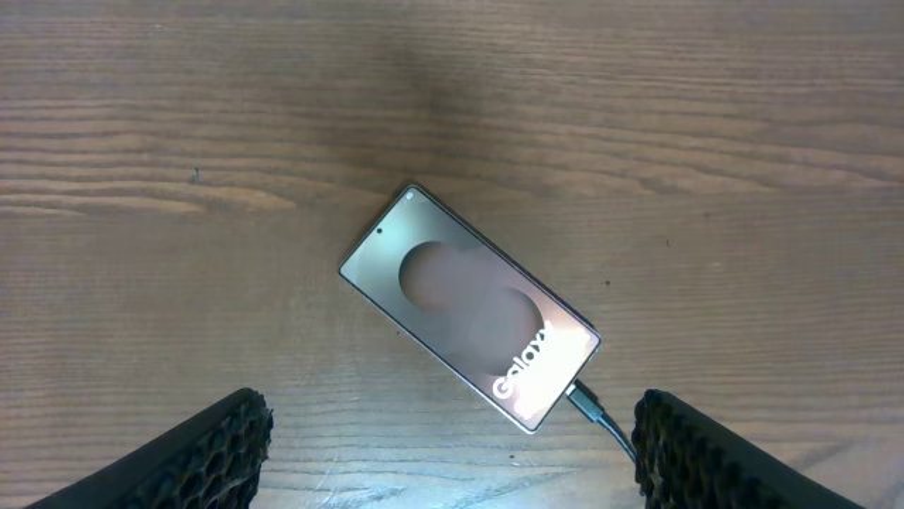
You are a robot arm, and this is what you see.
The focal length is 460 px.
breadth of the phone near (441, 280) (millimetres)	78
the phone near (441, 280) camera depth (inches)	12
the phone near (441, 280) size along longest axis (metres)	0.16
